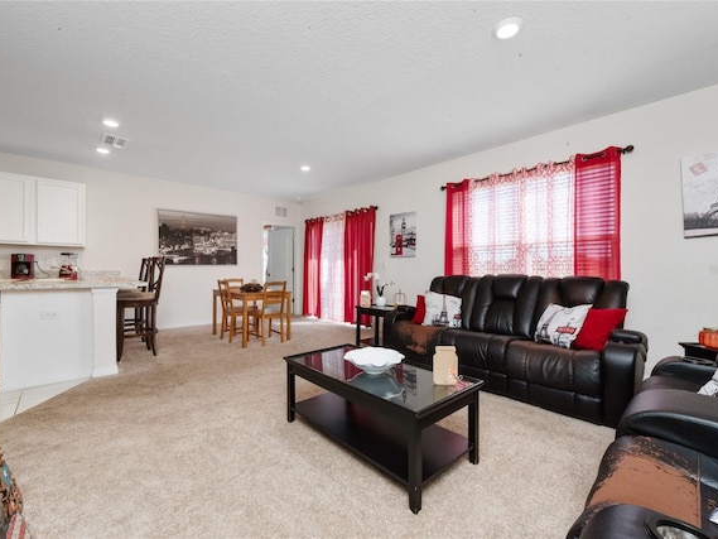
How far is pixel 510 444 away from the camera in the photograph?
1.95 meters

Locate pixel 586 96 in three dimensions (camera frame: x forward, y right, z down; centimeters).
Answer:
(273, 187, -143)

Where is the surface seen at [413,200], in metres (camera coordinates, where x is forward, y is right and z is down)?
(4.77, 0.79, -1.02)

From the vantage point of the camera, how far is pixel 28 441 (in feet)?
6.18

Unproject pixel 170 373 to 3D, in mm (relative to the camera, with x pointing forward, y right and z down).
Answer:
(3124, -1841, 1010)

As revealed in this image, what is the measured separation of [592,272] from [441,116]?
81.1 inches

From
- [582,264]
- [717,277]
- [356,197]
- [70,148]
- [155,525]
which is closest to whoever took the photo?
[155,525]

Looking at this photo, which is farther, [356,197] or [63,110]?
[356,197]

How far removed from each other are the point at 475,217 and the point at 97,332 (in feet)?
13.8

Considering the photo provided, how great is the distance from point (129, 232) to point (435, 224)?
4.62 m

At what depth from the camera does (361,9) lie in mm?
1782

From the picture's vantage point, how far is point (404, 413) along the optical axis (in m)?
1.44

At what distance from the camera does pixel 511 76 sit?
2437 millimetres

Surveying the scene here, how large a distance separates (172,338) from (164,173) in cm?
249

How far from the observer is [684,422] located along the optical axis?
117 cm

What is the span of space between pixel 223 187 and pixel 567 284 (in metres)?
5.33

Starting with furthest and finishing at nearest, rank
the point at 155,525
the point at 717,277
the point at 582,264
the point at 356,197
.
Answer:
the point at 356,197 → the point at 582,264 → the point at 717,277 → the point at 155,525

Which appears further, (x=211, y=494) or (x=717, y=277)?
(x=717, y=277)

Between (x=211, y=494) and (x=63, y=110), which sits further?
(x=63, y=110)

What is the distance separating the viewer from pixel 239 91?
8.52 ft

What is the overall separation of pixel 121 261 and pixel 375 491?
16.8 ft

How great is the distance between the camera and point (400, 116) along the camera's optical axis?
310 cm

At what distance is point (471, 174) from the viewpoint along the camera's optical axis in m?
4.08
